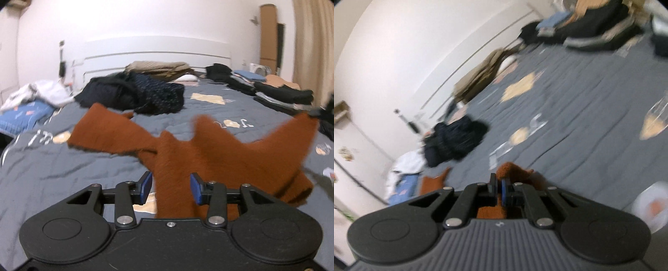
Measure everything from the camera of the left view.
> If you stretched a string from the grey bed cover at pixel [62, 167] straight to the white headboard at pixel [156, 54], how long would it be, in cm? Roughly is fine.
153 cm.
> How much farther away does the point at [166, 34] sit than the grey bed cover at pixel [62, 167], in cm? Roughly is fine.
116 cm.
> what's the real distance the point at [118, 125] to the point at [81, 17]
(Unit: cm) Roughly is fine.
175 cm.
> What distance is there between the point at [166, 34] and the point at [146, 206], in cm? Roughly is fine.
173 cm.
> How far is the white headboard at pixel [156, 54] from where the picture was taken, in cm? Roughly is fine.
148 cm.
